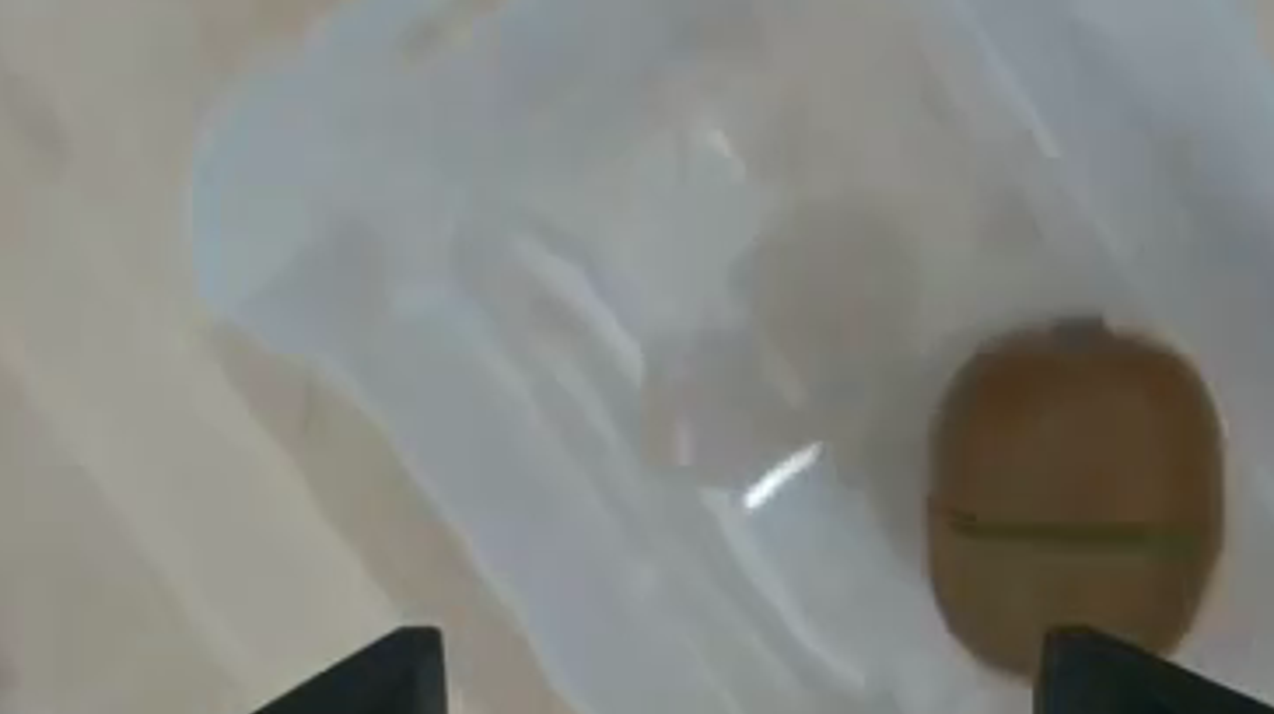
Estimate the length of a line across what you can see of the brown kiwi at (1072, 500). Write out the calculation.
Actual span ≈ 5.2 cm
Opposite edges: (929, 500), (1223, 500)
Span in pixels = 1223 − 929 = 294 px
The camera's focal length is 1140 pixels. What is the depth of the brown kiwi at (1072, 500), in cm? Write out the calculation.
Depth = focal length × actual span / span in pixels = 1140 × 5.2 / 294 = 20.2 cm
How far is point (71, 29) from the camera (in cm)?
24.5
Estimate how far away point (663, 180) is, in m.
0.230
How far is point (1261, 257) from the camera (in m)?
0.215
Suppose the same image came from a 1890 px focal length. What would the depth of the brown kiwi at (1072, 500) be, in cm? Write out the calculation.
Depth = focal length × actual span / span in pixels = 1890 × 5.2 / 294 = 33.4 cm
